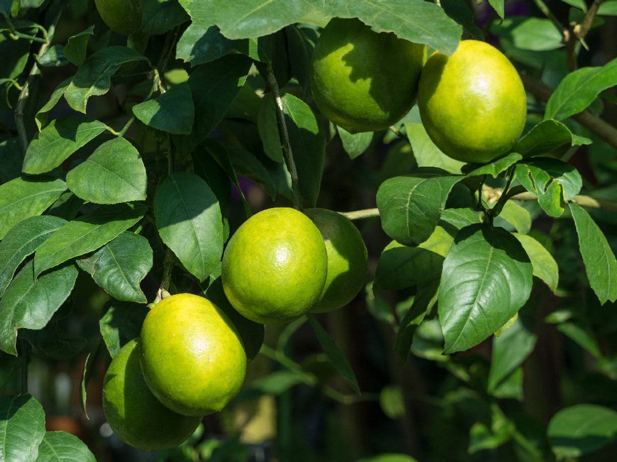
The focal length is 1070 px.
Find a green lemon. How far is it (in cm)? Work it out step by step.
Location: (472, 101)
Endpoints: (458, 45), (487, 160)
Apparent span = √((487 − 458)² + (160 − 45)²) = 119 px
True span ≈ 6.4 cm
Distance = focal length × true span ÷ apparent span = 1070 × 6.4 ÷ 119 = 57.5 cm
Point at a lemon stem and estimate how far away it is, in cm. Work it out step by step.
Location: (284, 136)
Endpoints: (268, 64), (300, 209)
Apparent span = √((300 − 268)² + (209 − 64)²) = 148 px
True span ≈ 8.9 cm
Distance = focal length × true span ÷ apparent span = 1070 × 8.9 ÷ 148 = 64.3 cm
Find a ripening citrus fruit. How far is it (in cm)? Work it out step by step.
Location: (191, 355)
Endpoints: (171, 296), (211, 412)
Apparent span = √((211 − 171)² + (412 − 296)²) = 123 px
True span ≈ 6.9 cm
Distance = focal length × true span ÷ apparent span = 1070 × 6.9 ÷ 123 = 60.0 cm
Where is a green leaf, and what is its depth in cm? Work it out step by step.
Location: (482, 284)
Endpoints: (455, 351), (503, 229)
Apparent span = √((503 − 455)² + (351 − 229)²) = 131 px
True span ≈ 7.3 cm
Distance = focal length × true span ÷ apparent span = 1070 × 7.3 ÷ 131 = 59.6 cm
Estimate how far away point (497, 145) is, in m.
0.580
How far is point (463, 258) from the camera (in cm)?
60.3
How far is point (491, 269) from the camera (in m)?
0.599
